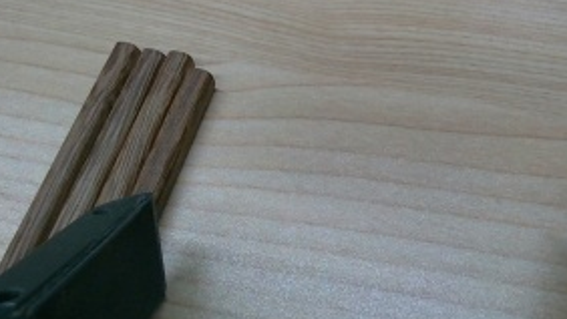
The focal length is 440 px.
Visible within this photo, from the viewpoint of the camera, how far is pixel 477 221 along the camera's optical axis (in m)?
0.098

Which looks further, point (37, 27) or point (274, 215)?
point (37, 27)

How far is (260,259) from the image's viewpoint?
0.100m

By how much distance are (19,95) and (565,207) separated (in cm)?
14.8

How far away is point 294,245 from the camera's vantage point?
0.100 metres

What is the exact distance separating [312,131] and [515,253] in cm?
5.8

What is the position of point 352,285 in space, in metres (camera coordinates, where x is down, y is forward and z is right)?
(0.028, 0.094, 0.016)

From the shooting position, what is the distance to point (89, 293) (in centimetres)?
6.5

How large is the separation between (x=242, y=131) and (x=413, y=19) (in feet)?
0.206

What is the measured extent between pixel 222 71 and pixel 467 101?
0.069 meters

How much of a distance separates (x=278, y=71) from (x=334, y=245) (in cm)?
5.4

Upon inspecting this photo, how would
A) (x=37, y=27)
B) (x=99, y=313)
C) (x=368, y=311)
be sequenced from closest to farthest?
(x=99, y=313) → (x=368, y=311) → (x=37, y=27)

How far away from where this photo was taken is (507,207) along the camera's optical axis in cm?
9.9

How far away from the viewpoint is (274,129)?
0.383 ft

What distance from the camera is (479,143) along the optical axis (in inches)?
4.25

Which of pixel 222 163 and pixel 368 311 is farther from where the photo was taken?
pixel 222 163

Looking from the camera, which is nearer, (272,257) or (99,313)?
(99,313)

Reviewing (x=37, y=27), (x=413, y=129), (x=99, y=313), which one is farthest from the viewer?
(x=37, y=27)

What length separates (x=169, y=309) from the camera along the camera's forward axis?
9.7 cm

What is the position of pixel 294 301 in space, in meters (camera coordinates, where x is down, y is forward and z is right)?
(0.031, 0.094, 0.003)

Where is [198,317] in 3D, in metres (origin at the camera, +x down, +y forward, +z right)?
(0.034, 0.095, -0.018)

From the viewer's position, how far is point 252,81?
125 mm
